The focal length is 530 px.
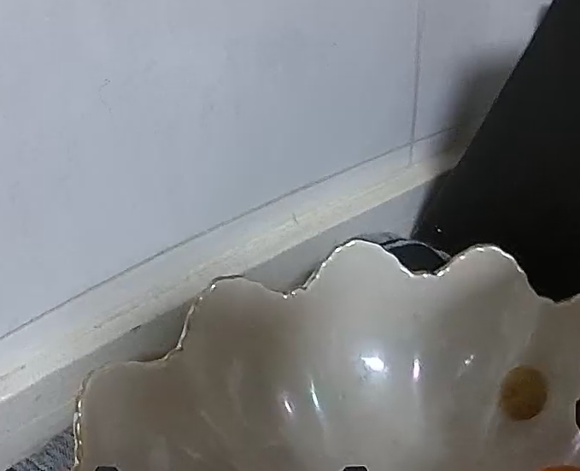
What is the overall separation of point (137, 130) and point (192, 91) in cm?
2.9

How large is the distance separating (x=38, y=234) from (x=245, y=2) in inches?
5.04

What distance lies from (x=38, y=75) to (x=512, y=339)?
219mm

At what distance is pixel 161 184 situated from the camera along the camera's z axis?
22.4 cm

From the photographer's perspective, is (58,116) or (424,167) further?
(424,167)

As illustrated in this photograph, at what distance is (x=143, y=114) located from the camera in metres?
0.20

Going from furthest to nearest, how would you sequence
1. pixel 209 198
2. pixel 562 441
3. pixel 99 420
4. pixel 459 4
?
1. pixel 459 4
2. pixel 209 198
3. pixel 562 441
4. pixel 99 420

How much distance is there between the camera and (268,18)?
217mm

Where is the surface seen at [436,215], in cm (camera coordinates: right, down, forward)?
(8.7, -1.4, 30.3)

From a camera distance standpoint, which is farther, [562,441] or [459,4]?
[459,4]

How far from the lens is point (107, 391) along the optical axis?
169mm

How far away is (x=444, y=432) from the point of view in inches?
8.43

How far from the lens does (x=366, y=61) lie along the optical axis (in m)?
0.27

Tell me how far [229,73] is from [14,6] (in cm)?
9.6

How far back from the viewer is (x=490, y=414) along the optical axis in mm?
214

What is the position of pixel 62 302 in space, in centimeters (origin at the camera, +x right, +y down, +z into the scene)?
(-10.1, 2.7, 21.7)

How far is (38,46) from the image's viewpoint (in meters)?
0.16

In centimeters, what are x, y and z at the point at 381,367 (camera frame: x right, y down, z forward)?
(4.0, 5.6, 22.1)

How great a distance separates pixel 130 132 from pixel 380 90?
0.475 ft

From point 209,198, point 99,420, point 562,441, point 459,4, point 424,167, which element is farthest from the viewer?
point 424,167

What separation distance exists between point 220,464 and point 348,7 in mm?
216

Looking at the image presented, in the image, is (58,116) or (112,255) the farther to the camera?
(112,255)

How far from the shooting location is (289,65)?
0.779 ft
